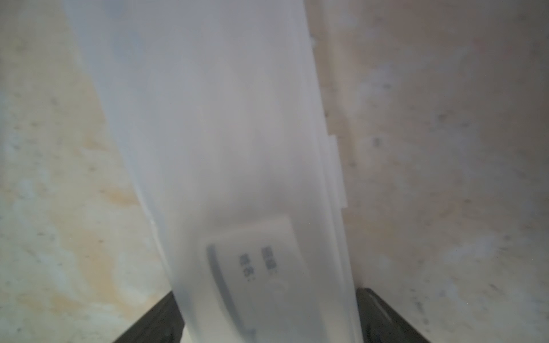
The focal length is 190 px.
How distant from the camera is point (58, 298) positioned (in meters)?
0.103

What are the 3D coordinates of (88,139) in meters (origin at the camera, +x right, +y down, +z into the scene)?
(-0.081, -0.017, 0.084)

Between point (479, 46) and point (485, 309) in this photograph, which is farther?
point (485, 309)

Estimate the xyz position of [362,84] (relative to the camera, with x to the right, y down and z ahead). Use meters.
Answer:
(0.036, -0.035, 0.076)

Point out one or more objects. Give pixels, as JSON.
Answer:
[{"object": "frosted case", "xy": [208, 119]}]

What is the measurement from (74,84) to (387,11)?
127 millimetres

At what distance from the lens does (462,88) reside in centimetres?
7.4

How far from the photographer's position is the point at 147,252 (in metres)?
0.093

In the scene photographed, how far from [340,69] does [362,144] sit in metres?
0.029

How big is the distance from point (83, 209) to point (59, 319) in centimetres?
6.6

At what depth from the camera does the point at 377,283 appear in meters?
0.092

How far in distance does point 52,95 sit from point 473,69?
17.0 cm

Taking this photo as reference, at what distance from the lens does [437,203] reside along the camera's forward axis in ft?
0.274

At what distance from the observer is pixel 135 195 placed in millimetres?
87

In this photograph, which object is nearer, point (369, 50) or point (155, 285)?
point (369, 50)

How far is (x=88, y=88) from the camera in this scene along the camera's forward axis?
80 mm

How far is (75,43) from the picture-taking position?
7.7 centimetres
